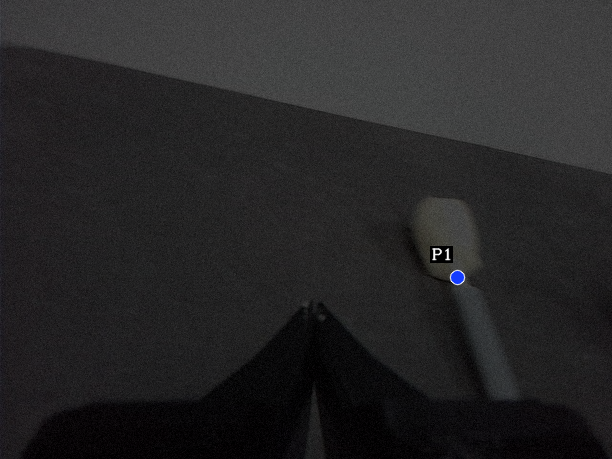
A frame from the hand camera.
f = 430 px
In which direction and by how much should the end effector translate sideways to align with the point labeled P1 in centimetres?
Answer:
Roughly 12.6 centimetres to the right for the point labeled P1.
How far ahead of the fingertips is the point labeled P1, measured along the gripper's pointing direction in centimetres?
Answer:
Something like 22.6 centimetres.
